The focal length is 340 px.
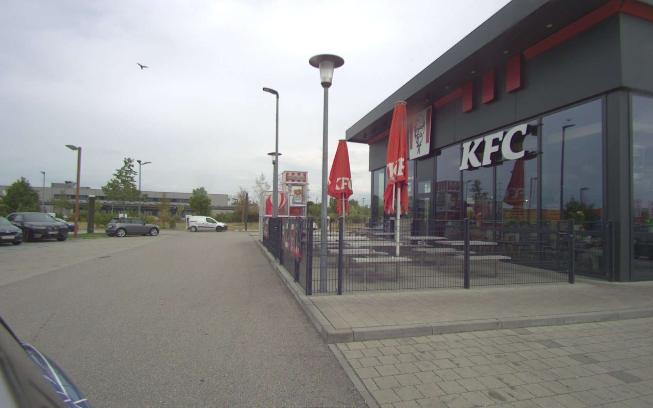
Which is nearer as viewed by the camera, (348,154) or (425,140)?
(348,154)

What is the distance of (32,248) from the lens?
16.1m

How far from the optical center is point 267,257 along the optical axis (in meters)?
11.4

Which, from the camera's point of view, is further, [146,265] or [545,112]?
[146,265]

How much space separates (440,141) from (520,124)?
3.93 meters

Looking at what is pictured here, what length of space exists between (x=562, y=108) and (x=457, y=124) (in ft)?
13.8

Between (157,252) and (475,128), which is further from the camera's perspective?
(157,252)

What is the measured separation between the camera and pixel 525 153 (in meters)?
9.54

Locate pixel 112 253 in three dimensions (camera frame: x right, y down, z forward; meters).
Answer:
(-9.07, 2.13, 14.75)

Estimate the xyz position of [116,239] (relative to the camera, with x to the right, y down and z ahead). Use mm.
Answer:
(-14095, 2452, 23279)

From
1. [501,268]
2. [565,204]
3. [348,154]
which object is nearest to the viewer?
[501,268]

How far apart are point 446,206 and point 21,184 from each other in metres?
48.4

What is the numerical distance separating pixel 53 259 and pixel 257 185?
48719 mm

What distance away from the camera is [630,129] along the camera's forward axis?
7.24 metres

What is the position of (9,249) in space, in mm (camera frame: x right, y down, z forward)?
(-14355, 2086, 15616)

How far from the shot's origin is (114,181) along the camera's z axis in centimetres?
2810

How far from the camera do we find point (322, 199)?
19.6ft

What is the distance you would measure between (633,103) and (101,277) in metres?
12.6

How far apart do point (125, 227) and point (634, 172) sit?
2794cm

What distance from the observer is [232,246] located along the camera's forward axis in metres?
16.9

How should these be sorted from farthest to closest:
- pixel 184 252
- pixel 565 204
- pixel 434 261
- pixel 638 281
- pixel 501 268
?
pixel 565 204
pixel 184 252
pixel 434 261
pixel 501 268
pixel 638 281

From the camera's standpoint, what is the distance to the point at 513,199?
14.8 metres

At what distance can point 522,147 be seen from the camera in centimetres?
990
